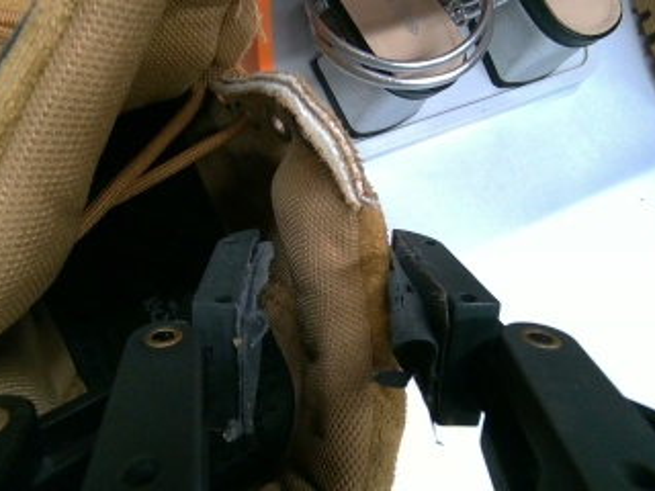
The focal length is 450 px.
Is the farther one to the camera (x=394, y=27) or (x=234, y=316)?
(x=394, y=27)

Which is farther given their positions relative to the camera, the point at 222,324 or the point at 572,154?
the point at 572,154

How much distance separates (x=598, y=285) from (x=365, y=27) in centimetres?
22.3

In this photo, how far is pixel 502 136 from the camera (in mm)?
290

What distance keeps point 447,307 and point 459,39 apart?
176 millimetres

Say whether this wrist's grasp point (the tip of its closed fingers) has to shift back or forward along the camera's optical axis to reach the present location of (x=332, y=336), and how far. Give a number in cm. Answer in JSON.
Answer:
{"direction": "back", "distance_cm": 2.9}

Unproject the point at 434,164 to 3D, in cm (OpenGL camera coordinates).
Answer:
(6.3, 4.8, -27.1)

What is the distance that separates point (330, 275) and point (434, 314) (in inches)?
0.79

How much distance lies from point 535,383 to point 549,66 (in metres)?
0.266

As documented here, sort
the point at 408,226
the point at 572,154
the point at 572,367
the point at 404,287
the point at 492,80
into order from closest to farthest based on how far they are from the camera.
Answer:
the point at 572,367, the point at 404,287, the point at 408,226, the point at 492,80, the point at 572,154

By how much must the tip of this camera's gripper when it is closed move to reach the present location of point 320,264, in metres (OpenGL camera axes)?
(-0.001, 0.004, 0.029)

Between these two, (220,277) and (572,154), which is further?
(572,154)

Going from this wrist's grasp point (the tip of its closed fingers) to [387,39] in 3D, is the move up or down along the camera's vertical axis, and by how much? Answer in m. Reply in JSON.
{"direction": "up", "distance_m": 0.099}

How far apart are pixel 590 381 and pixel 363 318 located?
3.7cm

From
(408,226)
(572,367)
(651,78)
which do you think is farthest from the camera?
(651,78)

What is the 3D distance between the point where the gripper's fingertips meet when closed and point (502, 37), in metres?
0.222

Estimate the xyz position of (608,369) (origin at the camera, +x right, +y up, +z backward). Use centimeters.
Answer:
(17.6, -7.8, -29.4)

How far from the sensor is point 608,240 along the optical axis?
30.8 centimetres

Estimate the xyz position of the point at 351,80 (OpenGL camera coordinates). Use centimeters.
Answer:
(1.1, 8.0, -21.8)

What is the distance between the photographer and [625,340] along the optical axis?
30.1 cm

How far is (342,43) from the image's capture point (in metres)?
0.184

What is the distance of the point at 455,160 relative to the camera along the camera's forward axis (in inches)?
10.87

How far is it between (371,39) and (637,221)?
238 mm

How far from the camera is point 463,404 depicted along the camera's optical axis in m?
0.080

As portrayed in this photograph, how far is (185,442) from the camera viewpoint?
50 millimetres

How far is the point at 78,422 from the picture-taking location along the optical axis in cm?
6.1

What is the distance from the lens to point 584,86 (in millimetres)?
319
